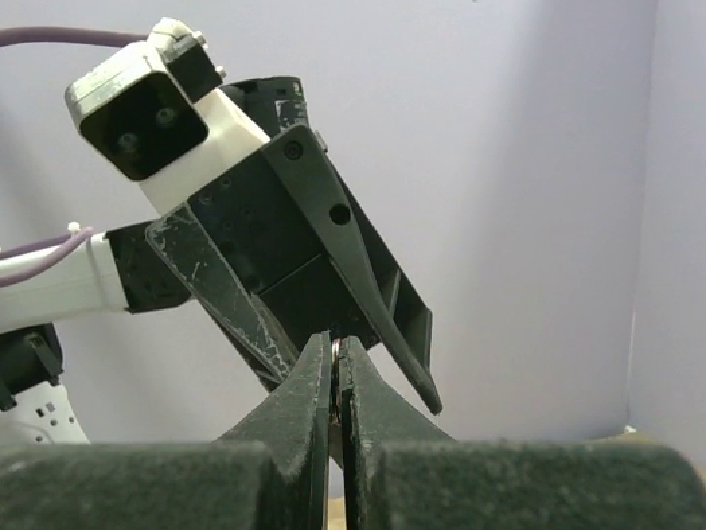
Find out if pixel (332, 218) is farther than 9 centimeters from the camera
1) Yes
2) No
1
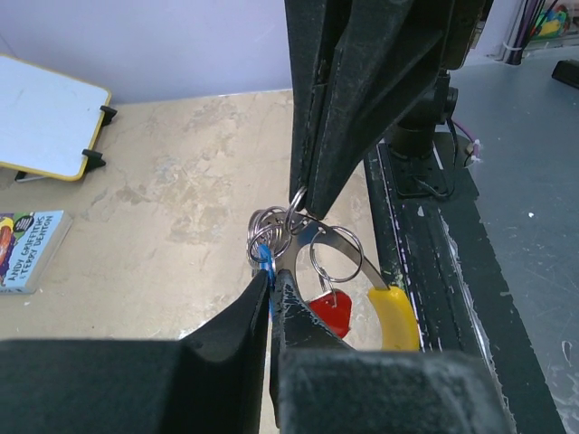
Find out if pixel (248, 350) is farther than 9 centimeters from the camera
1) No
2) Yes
1
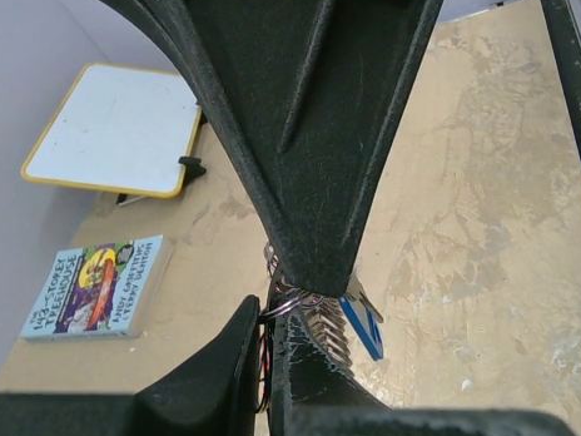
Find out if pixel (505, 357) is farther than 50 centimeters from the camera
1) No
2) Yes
1
